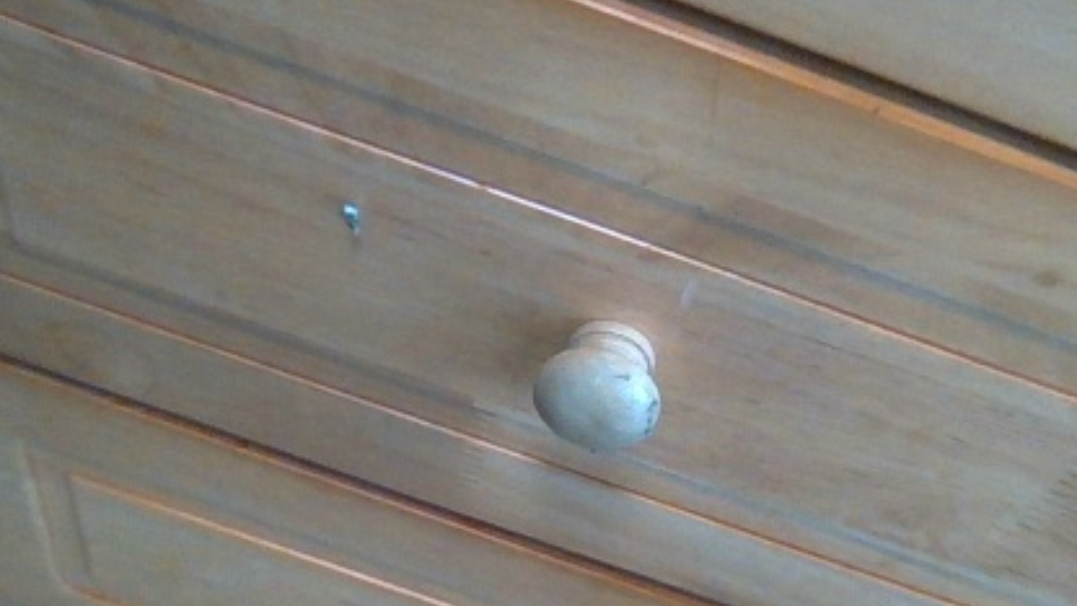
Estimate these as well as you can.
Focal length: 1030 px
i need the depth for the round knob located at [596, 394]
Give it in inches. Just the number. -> 7.7
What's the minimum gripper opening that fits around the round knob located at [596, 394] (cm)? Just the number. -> 2.4
